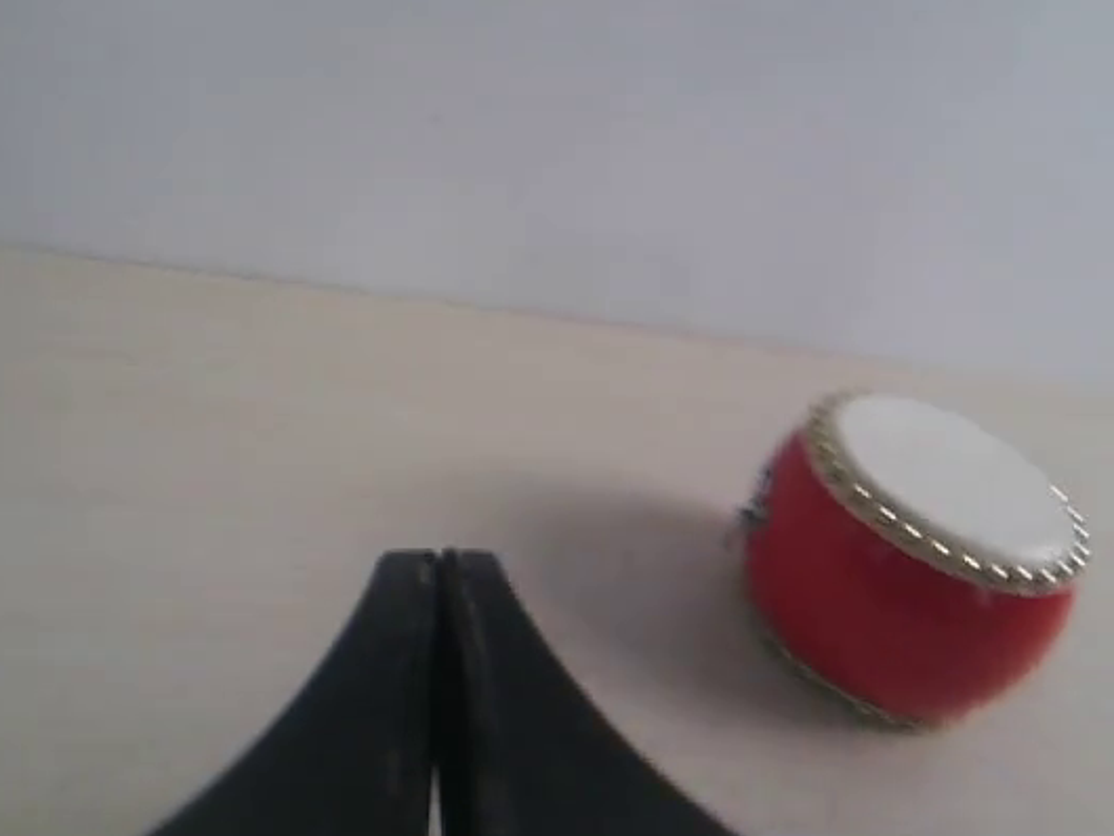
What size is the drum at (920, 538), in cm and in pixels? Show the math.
Real span ~ 14.1 cm
Edges: (823, 684), (988, 436)
Span in pixels = sqrt((988 - 823)**2 + (684 - 436)**2) = 298 px
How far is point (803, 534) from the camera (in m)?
0.460
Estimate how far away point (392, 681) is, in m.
0.086
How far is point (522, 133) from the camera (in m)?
0.629
